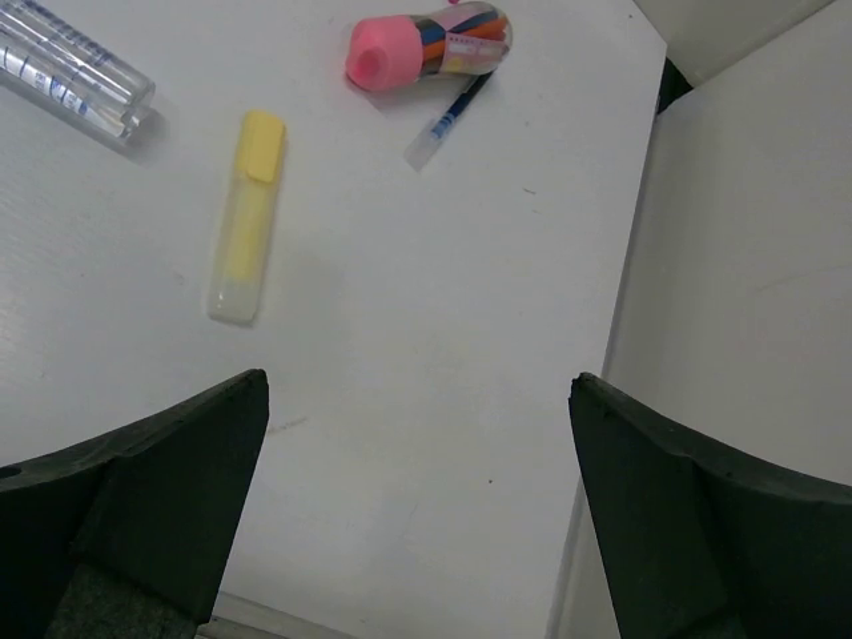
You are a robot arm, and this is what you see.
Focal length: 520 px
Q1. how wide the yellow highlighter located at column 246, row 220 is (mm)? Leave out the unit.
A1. 25

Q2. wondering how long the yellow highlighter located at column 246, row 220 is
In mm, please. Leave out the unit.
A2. 116

